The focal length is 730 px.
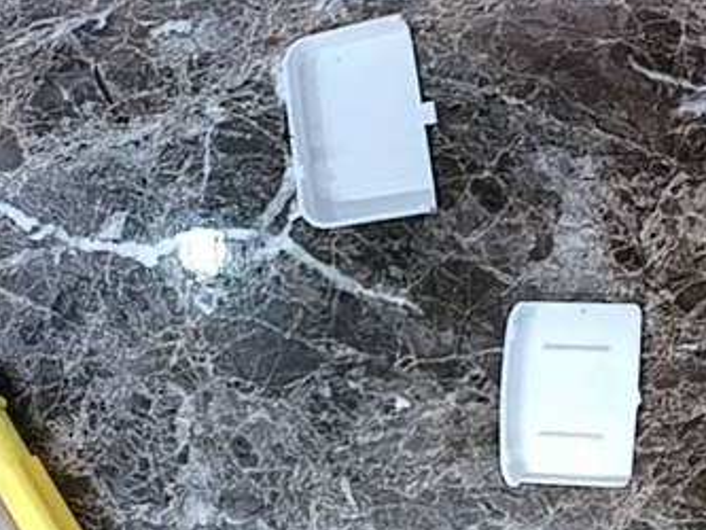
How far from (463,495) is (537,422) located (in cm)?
3.0

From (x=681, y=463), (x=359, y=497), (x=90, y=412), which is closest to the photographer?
(x=681, y=463)

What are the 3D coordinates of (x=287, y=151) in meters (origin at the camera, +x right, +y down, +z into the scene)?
(-0.019, -0.033, 0.212)

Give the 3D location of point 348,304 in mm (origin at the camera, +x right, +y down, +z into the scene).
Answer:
(-1, 11, 205)

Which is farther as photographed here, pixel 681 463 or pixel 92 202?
pixel 92 202

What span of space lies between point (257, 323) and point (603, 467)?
10.7cm

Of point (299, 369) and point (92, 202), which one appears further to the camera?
point (92, 202)

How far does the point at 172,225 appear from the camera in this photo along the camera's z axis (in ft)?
0.731

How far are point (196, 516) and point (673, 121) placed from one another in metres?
0.184

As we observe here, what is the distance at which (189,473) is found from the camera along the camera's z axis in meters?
0.220

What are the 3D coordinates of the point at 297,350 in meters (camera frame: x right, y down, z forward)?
(-0.016, 0.025, 0.209)

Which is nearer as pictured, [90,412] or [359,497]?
[359,497]

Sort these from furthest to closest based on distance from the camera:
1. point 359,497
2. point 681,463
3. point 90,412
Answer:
1. point 90,412
2. point 359,497
3. point 681,463

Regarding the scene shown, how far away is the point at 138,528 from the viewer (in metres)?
0.227

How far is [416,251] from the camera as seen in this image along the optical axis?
7.82 inches

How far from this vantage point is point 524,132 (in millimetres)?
190

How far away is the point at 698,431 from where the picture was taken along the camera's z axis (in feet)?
0.571

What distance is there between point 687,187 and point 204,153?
0.464 feet

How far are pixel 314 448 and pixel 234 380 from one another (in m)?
0.032

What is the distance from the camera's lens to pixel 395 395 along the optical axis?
7.88 inches

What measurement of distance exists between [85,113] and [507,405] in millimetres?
167

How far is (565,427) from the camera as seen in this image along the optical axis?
182 mm

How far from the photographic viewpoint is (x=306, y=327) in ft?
0.684
